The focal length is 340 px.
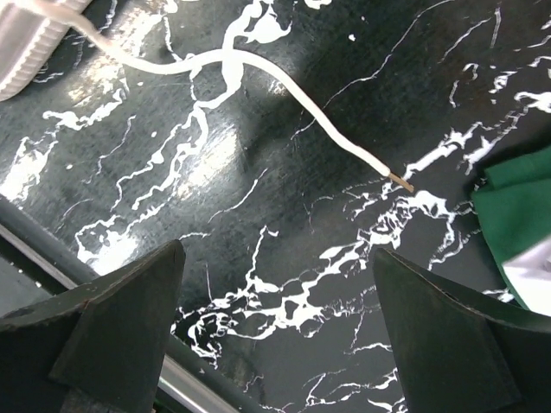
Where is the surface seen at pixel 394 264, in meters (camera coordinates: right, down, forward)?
(0.043, 0.021, 0.121)

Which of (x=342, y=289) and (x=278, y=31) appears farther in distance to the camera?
(x=342, y=289)

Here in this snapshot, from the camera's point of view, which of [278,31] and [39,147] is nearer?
[278,31]

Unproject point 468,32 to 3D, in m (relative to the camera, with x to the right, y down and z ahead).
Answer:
(0.098, -0.088, 0.170)

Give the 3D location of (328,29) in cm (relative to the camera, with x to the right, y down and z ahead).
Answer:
(2.7, -9.1, 17.5)

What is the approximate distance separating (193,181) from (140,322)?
0.394 ft

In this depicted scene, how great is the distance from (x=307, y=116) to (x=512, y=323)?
149mm

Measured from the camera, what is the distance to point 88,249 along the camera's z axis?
0.240 m

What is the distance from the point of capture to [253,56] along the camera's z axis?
18.2 cm

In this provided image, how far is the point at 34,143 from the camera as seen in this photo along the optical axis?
21.2cm

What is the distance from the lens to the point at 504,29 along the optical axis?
16.8 cm

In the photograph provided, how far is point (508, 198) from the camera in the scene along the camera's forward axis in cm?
18.3

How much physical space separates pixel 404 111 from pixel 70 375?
0.609ft

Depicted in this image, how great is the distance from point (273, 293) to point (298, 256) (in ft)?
0.118

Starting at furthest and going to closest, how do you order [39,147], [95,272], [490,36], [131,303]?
1. [95,272]
2. [39,147]
3. [490,36]
4. [131,303]

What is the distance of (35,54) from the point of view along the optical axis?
0.590 ft

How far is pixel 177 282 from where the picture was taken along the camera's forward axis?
0.475ft

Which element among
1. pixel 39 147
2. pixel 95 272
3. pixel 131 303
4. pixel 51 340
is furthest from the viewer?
pixel 95 272

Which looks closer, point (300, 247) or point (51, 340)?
point (51, 340)

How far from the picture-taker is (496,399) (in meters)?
0.066

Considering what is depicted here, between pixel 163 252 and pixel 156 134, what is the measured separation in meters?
0.100

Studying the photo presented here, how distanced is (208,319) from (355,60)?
20.3 cm

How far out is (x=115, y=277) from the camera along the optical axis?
0.103 metres
